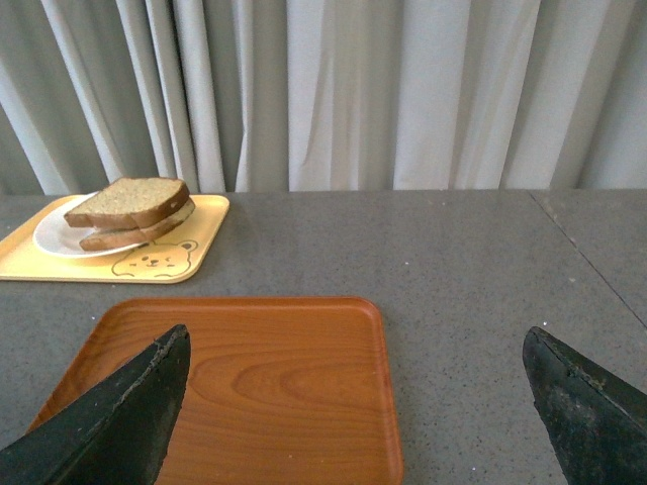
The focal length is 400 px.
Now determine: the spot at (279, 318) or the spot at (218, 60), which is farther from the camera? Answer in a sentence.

Ranking the spot at (279, 318) and the spot at (218, 60) by depth, the farther comes out as the spot at (218, 60).

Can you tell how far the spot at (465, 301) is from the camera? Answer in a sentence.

The spot at (465, 301) sits 0.471 m from the camera.

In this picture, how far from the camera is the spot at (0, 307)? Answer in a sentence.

Looking through the camera, the spot at (0, 307) is about 0.483 m away.

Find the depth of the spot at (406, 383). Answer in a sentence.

From the viewpoint of this photo, the spot at (406, 383) is 0.377 m away.

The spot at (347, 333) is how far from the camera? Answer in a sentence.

The spot at (347, 333) is at a depth of 0.427 m.

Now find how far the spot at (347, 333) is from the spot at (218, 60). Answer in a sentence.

As the crow flies, the spot at (218, 60) to the spot at (347, 333) is 0.455 m.

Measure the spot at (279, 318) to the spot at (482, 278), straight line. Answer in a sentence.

The spot at (482, 278) lies at a distance from the spot at (279, 318) of about 0.259 m.

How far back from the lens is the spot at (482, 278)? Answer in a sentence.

From the lens, the spot at (482, 278) is about 0.505 m away.

